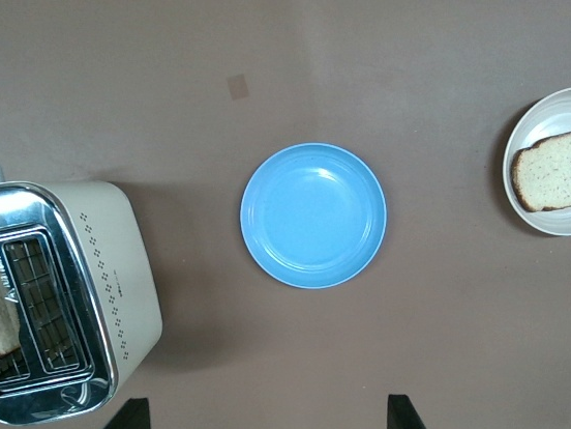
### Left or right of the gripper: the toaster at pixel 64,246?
left

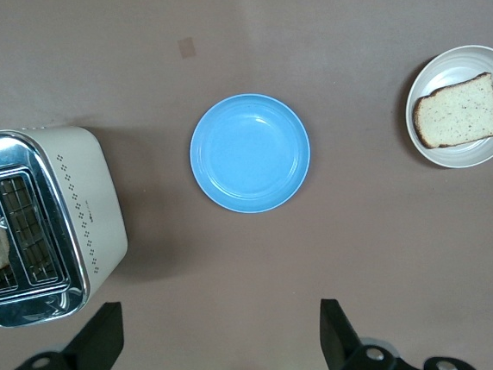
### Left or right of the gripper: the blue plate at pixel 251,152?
right

